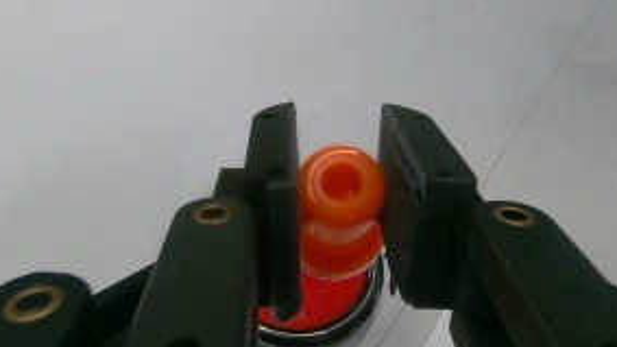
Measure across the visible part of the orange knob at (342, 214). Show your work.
Real size: about 2.9 cm
Edges: (342, 147), (342, 278)
Size in pixels = 278 - 147 = 131 px
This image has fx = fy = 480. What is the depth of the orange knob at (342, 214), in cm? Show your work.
Depth = focal length * real size / size in pixels = 480 * 2.9 / 131 = 10.6 cm
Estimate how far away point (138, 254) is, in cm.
18.5
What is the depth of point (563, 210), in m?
0.23
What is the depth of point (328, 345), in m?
0.16
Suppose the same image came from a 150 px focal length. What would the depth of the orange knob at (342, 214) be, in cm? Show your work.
Depth = focal length * real size / size in pixels = 150 * 2.9 / 131 = 3.3 cm
